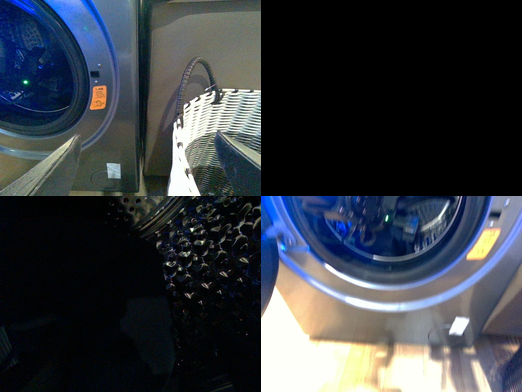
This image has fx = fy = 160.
> In this picture, how far from the camera is the woven basket at (x=212, y=114)? Give it in millimeters.
About 353 mm.
> Please say whether the woven basket at (x=212, y=114) lies to the right of the robot's hand. Write 1 for yes and 0 for no.
1
